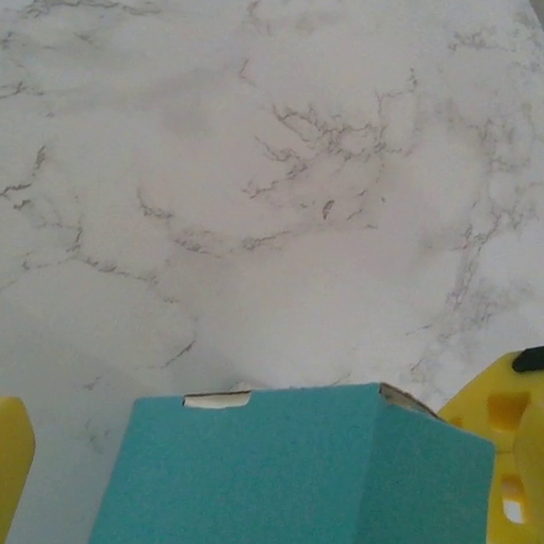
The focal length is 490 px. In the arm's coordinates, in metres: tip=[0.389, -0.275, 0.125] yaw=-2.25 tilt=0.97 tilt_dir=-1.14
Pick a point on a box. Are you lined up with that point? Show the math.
Box: pixel (283, 488)
Spot straight below the gripper: (120, 428)
Offset right in the picture ~ 0.004 m
Offset up in the picture ~ -0.012 m
Picture right, in the arm's axes = (cos(yaw), sin(yaw)) = (cos(-2.25), sin(-2.25)) = (-0.628, -0.778)
Picture up, in the arm's axes = (-sin(yaw), cos(yaw)) = (0.778, -0.628)
Move = offset right * picture right + offset up * picture up = 0.004 * (-0.628, -0.778) + (-0.012) * (0.778, -0.628) = (-0.012, 0.004) m
New position = tip + move = (0.389, -0.275) + (-0.012, 0.004) = (0.377, -0.271) m
Distance to move = sqrt((-0.012)**2 + 0.004**2) = 0.013 m
Lined up (within 0.02 m)? 0.013 < 0.02, so yes
